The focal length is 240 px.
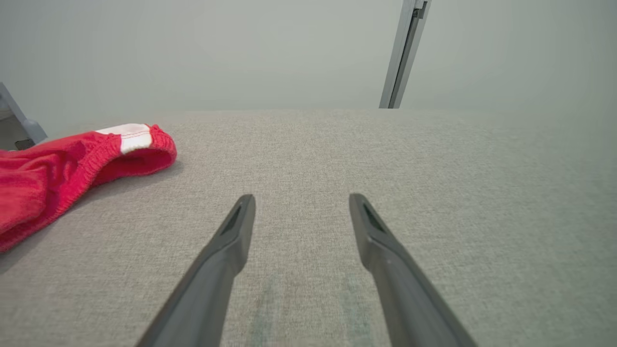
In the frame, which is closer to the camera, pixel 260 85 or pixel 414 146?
pixel 414 146

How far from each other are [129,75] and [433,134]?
67.5cm

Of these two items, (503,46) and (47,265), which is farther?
(503,46)

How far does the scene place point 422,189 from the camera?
8.31 inches

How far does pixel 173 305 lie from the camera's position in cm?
5.9

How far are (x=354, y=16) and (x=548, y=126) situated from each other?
436mm

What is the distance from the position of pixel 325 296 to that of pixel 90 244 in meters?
0.169

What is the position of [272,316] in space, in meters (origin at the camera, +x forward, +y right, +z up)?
(0.132, -0.020, -0.074)

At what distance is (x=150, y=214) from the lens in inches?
7.21

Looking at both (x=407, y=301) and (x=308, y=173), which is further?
(x=308, y=173)

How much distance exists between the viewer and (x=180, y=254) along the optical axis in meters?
0.158

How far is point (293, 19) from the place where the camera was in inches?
20.29

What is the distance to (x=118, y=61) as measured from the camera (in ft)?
1.740

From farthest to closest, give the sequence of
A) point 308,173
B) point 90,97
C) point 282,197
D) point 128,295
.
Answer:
point 90,97, point 308,173, point 282,197, point 128,295

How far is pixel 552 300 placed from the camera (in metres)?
0.141

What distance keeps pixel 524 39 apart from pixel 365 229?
2.744 feet

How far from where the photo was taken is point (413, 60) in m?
0.606

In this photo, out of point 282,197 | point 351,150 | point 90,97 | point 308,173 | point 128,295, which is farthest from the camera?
point 90,97

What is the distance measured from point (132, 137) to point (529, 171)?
15.16 inches

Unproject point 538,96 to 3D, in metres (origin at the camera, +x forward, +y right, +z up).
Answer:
(0.681, 0.701, 0.272)

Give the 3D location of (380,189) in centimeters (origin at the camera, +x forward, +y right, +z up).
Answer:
(21.0, 6.4, -0.3)

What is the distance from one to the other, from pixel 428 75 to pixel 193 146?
0.644 meters

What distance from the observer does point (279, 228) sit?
0.176 m
